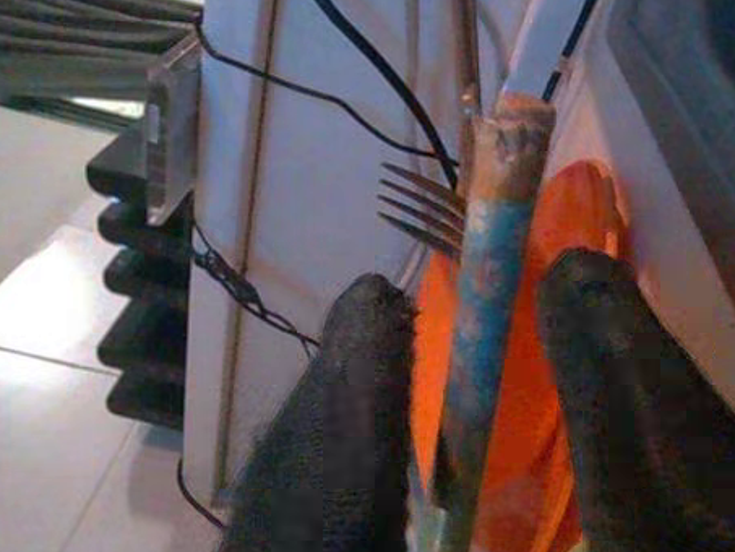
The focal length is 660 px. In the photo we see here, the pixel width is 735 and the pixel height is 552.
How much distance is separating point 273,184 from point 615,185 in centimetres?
29.4

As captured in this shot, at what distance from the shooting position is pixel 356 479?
63 mm

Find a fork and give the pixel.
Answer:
(424, 207)

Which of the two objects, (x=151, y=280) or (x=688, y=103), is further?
(x=151, y=280)

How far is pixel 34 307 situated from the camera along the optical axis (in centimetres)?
95.5

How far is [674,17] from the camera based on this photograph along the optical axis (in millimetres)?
263

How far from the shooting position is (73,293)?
984 millimetres

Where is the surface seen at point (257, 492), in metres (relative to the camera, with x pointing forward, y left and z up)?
(0.064, 0.011, -0.021)

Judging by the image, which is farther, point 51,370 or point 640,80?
point 51,370

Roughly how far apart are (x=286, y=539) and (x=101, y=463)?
82.6 cm

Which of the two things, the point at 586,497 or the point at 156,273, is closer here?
the point at 586,497

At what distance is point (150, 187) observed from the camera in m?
0.46

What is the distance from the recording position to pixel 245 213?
52.2 centimetres

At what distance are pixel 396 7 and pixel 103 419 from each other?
65.7 cm

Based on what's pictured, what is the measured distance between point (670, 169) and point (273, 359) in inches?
18.21

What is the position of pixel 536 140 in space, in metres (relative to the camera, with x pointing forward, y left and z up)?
(0.082, -0.022, 0.017)

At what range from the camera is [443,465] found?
108 mm

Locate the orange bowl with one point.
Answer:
(528, 353)

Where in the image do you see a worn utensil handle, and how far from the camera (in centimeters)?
[487, 239], 8.7 centimeters

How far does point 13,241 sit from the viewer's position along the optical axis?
103.5cm
